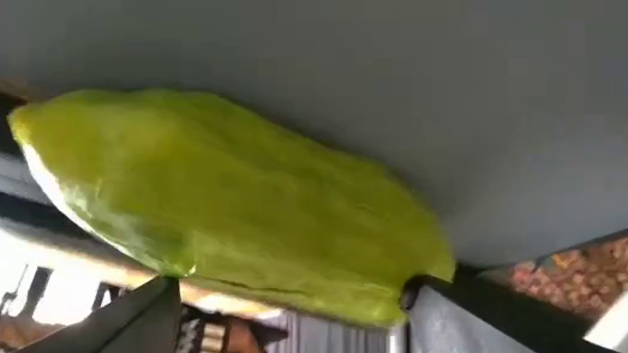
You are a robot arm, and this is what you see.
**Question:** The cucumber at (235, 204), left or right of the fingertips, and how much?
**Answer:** left by 1.6 centimetres

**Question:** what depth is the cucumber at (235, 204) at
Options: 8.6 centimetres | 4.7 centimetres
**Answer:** 8.6 centimetres

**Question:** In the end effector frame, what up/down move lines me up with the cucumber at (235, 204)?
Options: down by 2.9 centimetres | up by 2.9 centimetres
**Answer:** up by 2.9 centimetres

